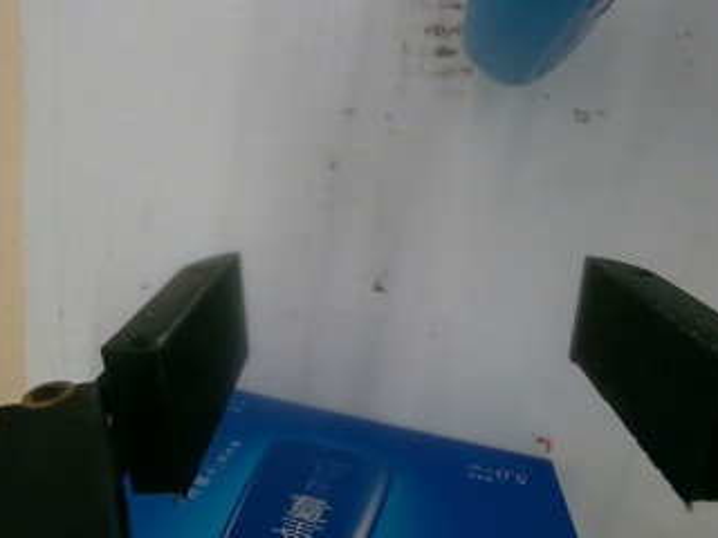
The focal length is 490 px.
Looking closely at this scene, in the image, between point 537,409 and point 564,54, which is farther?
point 537,409

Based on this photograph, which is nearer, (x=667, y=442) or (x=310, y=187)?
(x=667, y=442)

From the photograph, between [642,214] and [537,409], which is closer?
[642,214]

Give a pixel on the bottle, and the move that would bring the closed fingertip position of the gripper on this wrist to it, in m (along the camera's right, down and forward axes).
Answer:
[530,39], offset (0.048, -0.085, 0.049)

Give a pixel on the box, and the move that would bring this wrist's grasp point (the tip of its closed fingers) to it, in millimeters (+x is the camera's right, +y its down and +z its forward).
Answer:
(357,489), offset (-11, 99, 121)

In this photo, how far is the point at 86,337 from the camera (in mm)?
335

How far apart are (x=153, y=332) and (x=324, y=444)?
0.214 metres

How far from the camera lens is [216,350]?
9.0 cm

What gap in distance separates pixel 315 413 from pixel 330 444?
0.036 meters

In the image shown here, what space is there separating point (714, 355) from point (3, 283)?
43.4 cm

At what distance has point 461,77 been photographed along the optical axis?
26.2cm

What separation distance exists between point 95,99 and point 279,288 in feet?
0.542

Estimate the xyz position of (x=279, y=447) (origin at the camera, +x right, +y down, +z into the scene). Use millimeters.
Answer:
(-43, 96, 261)

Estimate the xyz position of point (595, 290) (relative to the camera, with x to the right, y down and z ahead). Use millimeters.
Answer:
(47, 4, 96)

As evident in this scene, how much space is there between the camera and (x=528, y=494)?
0.250 meters

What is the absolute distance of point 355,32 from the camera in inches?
10.54

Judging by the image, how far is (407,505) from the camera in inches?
9.03

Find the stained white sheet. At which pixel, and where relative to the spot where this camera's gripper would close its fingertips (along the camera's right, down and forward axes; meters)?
[357, 202], offset (-0.011, -0.046, 0.170)

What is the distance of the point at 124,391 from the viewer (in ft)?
0.229

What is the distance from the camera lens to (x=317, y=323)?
301 millimetres
